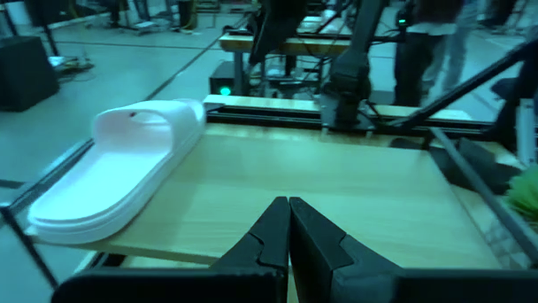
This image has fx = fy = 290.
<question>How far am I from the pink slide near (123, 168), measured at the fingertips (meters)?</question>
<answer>approx. 0.234 m</answer>
